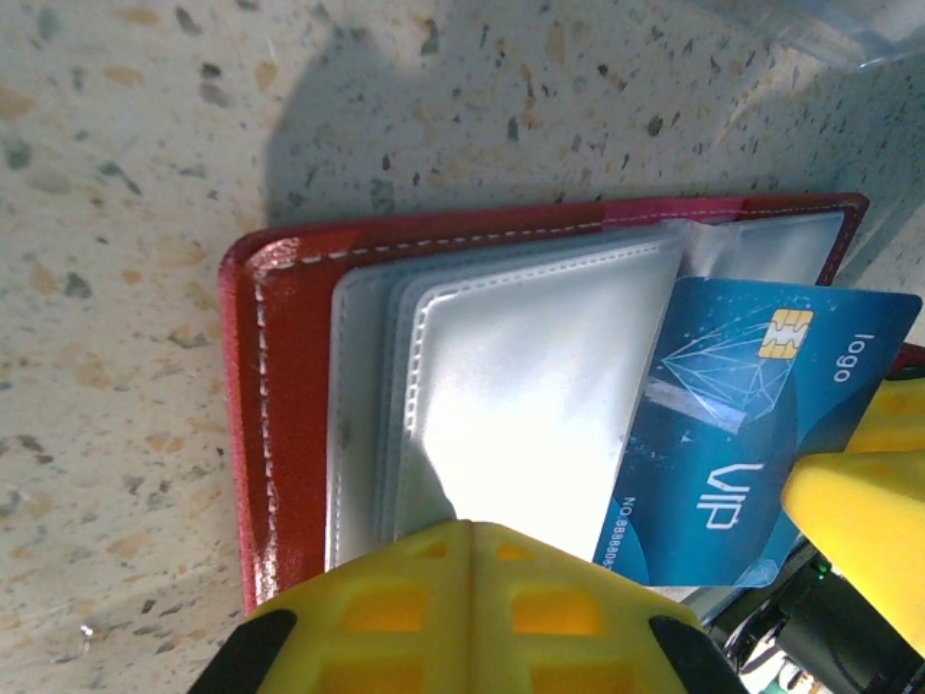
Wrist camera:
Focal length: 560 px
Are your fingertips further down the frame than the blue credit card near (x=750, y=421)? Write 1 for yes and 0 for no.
1.

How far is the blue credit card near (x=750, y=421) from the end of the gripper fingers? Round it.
Around 0.07 metres, I'd say.

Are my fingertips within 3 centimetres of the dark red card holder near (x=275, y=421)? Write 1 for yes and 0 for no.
0

